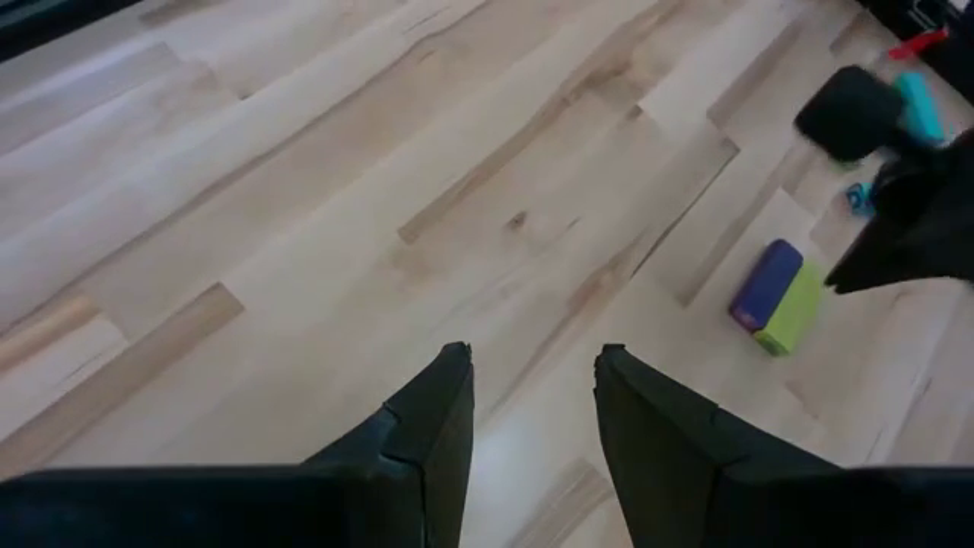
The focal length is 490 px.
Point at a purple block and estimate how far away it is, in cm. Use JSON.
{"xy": [755, 303], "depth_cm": 35.0}
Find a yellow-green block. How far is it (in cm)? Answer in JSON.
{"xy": [793, 318], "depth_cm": 35.3}
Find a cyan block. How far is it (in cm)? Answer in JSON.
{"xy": [921, 119], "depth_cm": 46.2}
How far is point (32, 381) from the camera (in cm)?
24.5
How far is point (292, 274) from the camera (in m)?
0.292
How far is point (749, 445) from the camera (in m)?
0.063
